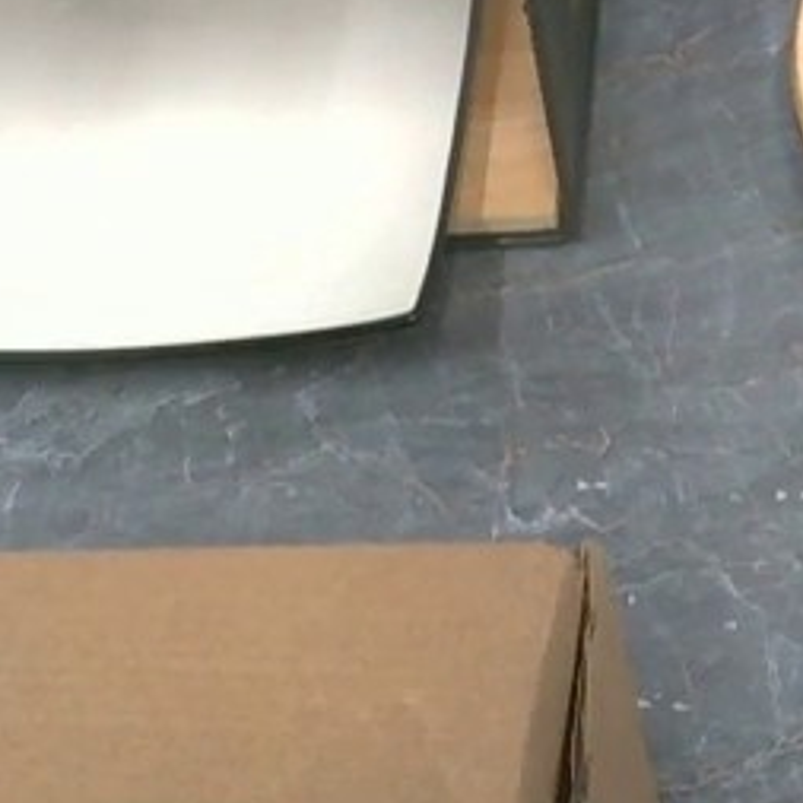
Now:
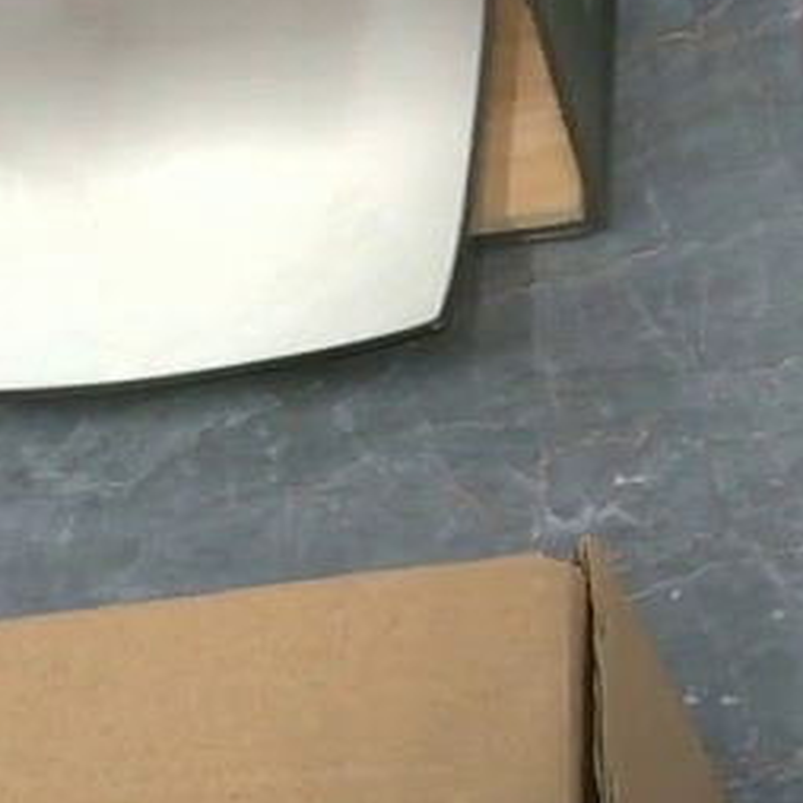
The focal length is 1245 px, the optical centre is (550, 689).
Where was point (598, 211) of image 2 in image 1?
[572, 220]
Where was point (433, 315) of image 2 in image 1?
[407, 308]
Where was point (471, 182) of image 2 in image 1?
[449, 182]
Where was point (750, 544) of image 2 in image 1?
[707, 555]
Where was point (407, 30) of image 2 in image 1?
[391, 31]
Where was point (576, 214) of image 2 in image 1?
[550, 222]
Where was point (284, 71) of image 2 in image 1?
[264, 55]
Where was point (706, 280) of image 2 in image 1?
[674, 297]
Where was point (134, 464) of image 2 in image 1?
[86, 436]
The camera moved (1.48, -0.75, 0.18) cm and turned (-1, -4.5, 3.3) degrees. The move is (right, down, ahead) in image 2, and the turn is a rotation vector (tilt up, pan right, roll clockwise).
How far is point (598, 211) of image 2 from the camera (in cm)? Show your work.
Same point in image 1: (572, 220)
Lens distortion: small
Corrected for the turn = (572, 220) rotated by (1, 4.5, -3.3) degrees = (643, 190)
Parallax in x = 643 - 598 = 45 px
Pixels from centre = 643 - 550 = 93 px
Depth = (focal length · move right - pixels from centre · move ahead) / parallax = (1245 · 1.48 - 93 · 0.18) / 45 = (1842.6 - 16.74) / 45 = 1825.86 / 45 = 40.6 cm
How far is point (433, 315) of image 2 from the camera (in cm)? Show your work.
Same point in image 1: (407, 308)
Lens distortion: small
Corrected for the turn = (407, 308) rotated by (1, 4.5, -3.3) degrees = (483, 293)
Parallax in x = 483 - 433 = 50 px
Pixels from centre = 483 - 550 = -67 px
Depth = (focal length · move right - pixels from centre · move ahead) / parallax = (1245 · 1.48 - (-67) · 0.18) / 50 = (1842.6 - (-12.06)) / 50 = 1854.66 / 50 = 37.1 cm
